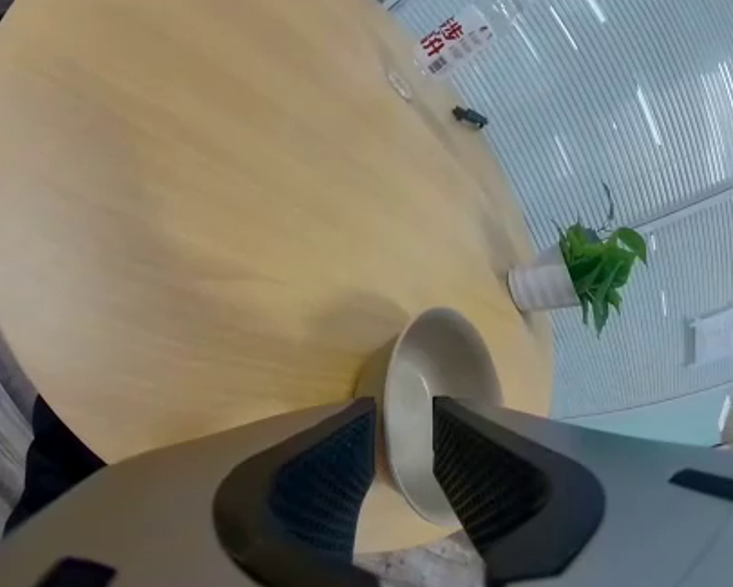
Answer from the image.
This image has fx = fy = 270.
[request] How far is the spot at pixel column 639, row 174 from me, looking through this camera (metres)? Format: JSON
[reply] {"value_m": 0.559}
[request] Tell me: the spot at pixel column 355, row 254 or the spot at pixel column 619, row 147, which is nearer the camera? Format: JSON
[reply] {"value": "spot at pixel column 355, row 254"}
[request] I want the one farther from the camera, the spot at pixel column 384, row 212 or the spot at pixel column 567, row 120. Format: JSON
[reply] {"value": "spot at pixel column 567, row 120"}
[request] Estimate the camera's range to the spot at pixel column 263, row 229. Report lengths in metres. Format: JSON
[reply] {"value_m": 0.147}
